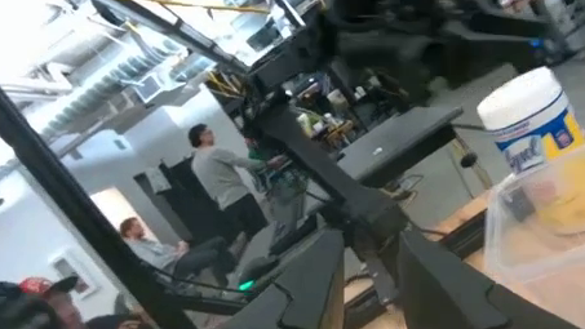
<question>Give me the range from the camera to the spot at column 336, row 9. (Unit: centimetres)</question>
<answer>45.0cm</answer>
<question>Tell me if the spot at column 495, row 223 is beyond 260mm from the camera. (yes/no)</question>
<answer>Yes</answer>
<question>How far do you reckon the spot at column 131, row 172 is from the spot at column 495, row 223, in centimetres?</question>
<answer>542.9cm</answer>
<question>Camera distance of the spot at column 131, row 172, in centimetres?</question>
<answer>536.8cm</answer>
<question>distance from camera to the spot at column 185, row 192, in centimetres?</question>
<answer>537.6cm</answer>
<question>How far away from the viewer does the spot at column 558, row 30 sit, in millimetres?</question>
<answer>4281mm</answer>
